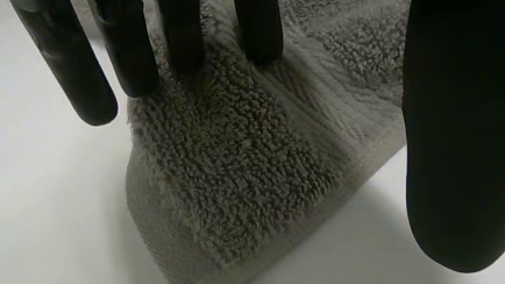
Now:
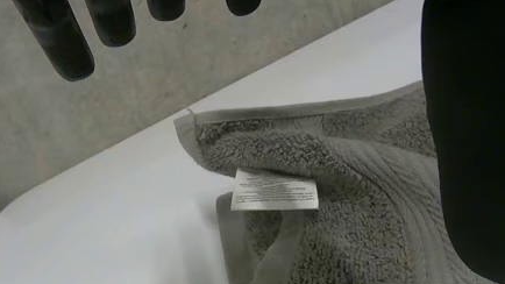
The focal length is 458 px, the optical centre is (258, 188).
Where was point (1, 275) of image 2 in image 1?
out of view
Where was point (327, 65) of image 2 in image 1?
out of view
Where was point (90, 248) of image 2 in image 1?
[12, 64]
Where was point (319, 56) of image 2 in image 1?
out of view
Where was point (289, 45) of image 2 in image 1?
out of view
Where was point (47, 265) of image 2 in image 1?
out of view
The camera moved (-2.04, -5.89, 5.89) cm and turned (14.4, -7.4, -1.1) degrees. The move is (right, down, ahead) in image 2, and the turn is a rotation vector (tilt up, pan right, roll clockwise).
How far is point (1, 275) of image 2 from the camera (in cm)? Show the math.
Match in image 1: out of view, so can't triangulate
Depth ≈ 42.4 cm
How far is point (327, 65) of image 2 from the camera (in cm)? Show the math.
Match in image 1: out of view, so can't triangulate
Depth ≈ 55.2 cm
